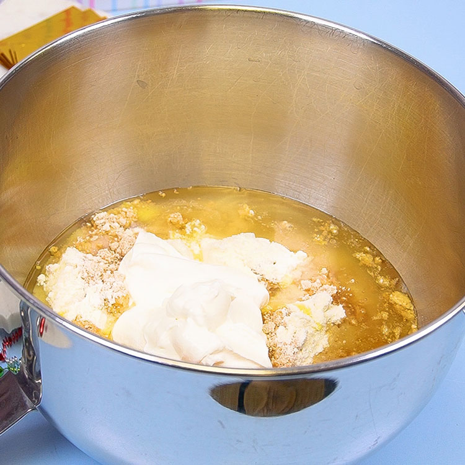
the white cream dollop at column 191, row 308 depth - 45.1 cm.
